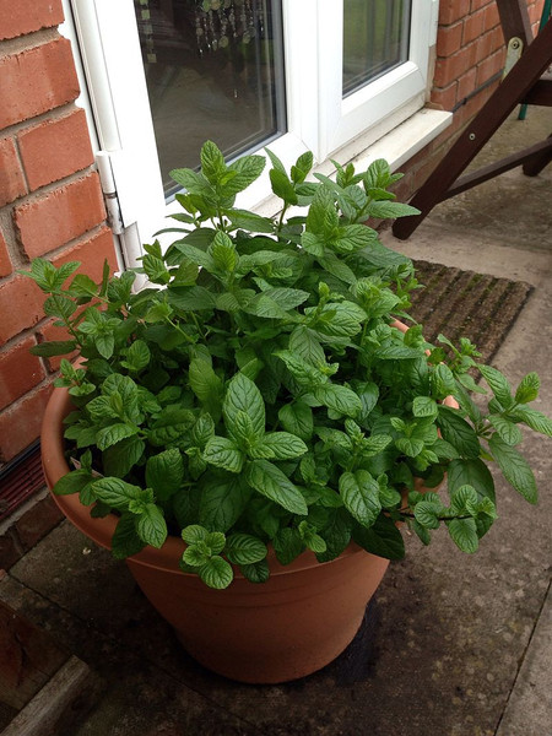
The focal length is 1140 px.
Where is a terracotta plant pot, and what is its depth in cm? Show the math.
Position in the image: (241, 610)
Edge pixels: (46, 477), (344, 647)
Apparent span = √((344 - 46)² + (647 - 477)²) = 343 px
True span ≈ 35.8 cm
Distance from the camera = focal length × true span / apparent span = 1140 × 35.8 / 343 = 119.0 cm
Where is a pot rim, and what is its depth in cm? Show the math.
Position in the image: (111, 520)
Edge pixels: (44, 472), (361, 550)
Apparent span = √((361 - 44)² + (550 - 472)²) = 326 px
True span ≈ 32.5 cm
Distance from the camera = focal length × true span / apparent span = 1140 × 32.5 / 326 = 113.7 cm
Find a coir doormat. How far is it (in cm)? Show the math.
Position in the image: (466, 306)
Edge pixels: (411, 293), (515, 317)
Apparent span = √((515 - 411)² + (317 - 293)²) = 107 px
True span ≈ 18.2 cm
Distance from the camera = focal length × true span / apparent span = 1140 × 18.2 / 107 = 193.9 cm
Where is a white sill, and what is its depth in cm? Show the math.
Position in the image: (382, 147)
Edge pixels: (254, 209), (450, 115)
Apparent span = √((450 - 254)² + (209 - 115)²) = 217 px
True span ≈ 41.3 cm
Distance from the camera = focal length × true span / apparent span = 1140 × 41.3 / 217 = 217.0 cm
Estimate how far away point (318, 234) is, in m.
1.12
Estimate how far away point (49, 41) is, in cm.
128.7
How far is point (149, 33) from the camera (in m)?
1.57
